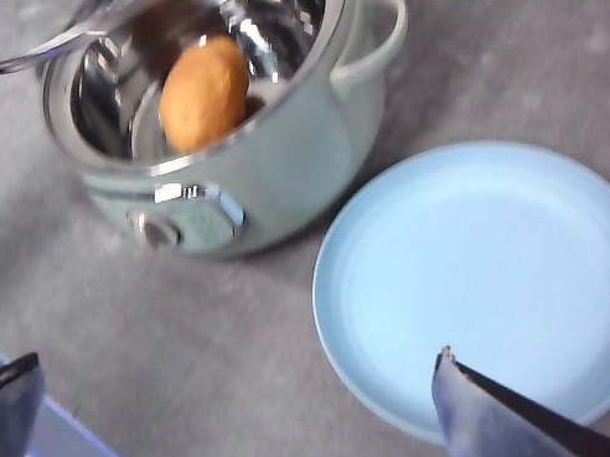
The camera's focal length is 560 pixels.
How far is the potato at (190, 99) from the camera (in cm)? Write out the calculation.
Actual size: about 7.2 cm
Edges: (160, 115), (245, 72)
Size in pixels = sqrt((245 - 160)^2 + (115 - 72)^2) = 95 px
Distance from the camera = focal length * actual size / size in pixels = 560 * 7.2 / 95 = 42.4 cm
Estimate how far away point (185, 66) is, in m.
0.420
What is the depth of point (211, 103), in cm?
40.9
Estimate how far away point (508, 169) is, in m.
0.383
